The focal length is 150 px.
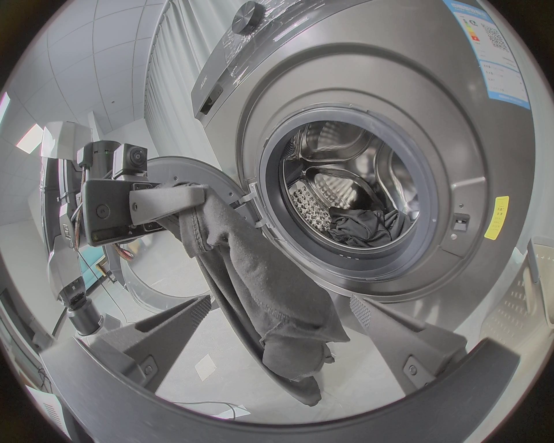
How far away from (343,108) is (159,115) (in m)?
3.181

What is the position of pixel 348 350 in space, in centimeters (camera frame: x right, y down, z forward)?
(23.1, 42.4, 36.6)

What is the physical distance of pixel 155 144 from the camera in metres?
2.936

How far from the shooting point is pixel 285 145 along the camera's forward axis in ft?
0.930

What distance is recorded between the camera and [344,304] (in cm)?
35.5

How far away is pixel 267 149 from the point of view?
0.255 meters

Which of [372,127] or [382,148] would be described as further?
[382,148]

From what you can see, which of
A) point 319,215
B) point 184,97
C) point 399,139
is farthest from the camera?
point 184,97

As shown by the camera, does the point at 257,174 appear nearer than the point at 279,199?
Yes

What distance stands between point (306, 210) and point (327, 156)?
0.211m

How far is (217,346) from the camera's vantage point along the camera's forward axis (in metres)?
0.516

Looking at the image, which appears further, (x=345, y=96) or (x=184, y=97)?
(x=184, y=97)

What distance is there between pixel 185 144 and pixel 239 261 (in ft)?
7.301

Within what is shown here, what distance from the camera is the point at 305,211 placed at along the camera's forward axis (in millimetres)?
560

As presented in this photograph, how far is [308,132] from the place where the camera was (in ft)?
1.570

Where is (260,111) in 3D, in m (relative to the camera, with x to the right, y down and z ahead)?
(-0.030, -0.188, 0.222)

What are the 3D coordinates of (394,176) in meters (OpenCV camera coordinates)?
(0.338, -0.130, 0.358)

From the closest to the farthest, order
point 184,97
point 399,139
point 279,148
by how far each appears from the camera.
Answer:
1. point 399,139
2. point 279,148
3. point 184,97

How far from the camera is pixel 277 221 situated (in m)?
0.370

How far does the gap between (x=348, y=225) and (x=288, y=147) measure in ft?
0.843

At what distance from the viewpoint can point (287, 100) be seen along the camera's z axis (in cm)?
18.2

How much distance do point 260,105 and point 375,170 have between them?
1.186 ft

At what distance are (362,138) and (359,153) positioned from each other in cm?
4.4
